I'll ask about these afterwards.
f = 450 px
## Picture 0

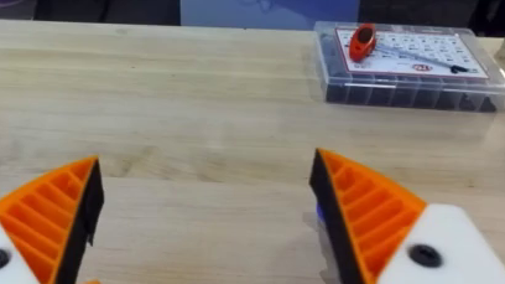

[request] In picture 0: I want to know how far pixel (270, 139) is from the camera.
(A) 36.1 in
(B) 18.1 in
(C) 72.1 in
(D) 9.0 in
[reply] B
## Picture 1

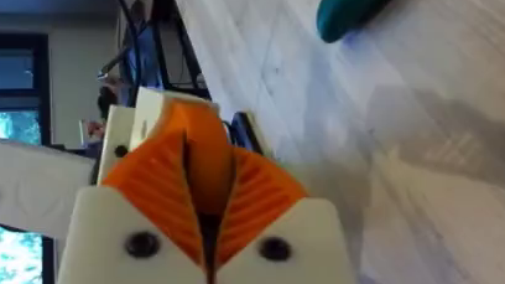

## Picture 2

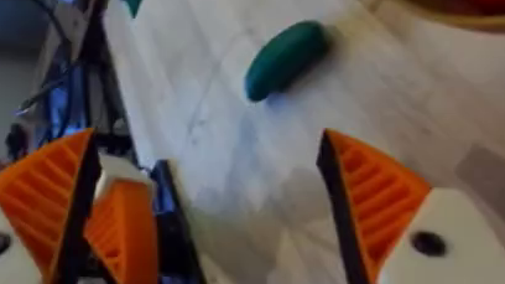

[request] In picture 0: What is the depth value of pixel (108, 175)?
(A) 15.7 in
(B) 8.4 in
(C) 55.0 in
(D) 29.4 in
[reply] A
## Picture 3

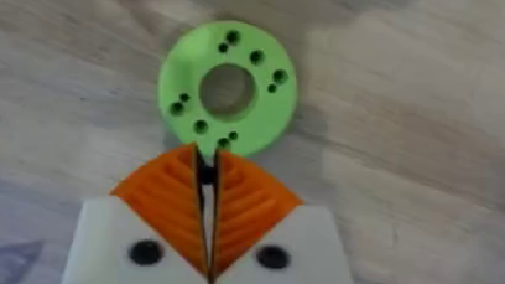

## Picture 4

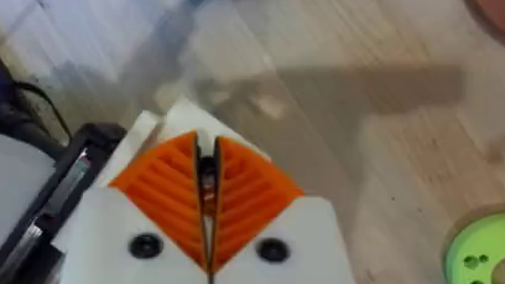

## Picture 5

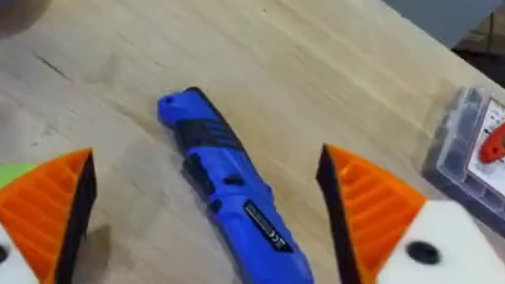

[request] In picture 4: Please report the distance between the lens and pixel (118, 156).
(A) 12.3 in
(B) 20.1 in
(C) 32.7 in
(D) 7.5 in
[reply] D
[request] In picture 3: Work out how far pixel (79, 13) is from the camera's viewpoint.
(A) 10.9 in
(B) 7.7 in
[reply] A
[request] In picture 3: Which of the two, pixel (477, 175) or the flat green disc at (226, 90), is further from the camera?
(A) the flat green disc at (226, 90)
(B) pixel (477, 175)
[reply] B
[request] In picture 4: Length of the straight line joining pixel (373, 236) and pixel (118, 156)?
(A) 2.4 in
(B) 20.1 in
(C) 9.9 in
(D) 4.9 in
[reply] C
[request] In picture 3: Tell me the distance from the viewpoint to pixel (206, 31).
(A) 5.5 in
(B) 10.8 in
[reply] B
